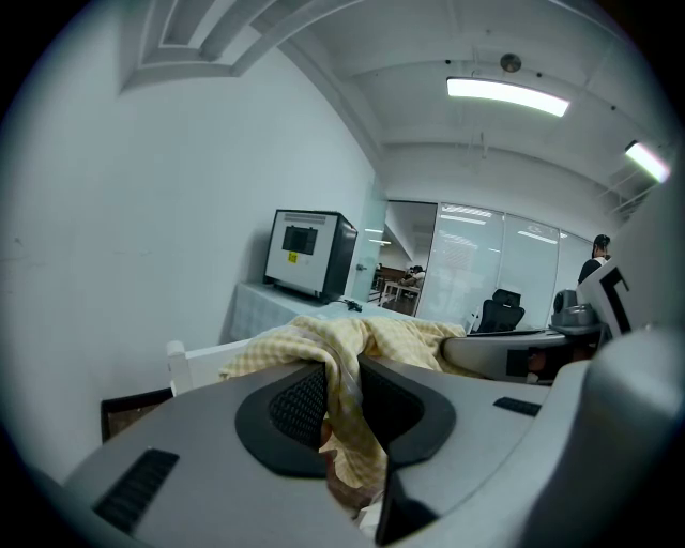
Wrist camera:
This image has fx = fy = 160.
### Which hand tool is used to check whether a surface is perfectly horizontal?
A spirit level

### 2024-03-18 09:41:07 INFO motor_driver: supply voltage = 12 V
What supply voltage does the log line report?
The reported supply voltage is 12 V.

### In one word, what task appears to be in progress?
Folding

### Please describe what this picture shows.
A wide-angle view of a white-walled room shows grey and black gripper parts in the foreground, a yellow and white checked cloth, a boxy machine on a covered table, and a glass partition behind.

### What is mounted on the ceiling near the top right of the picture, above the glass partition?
Rectangular light panels

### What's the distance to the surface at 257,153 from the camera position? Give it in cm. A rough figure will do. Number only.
80

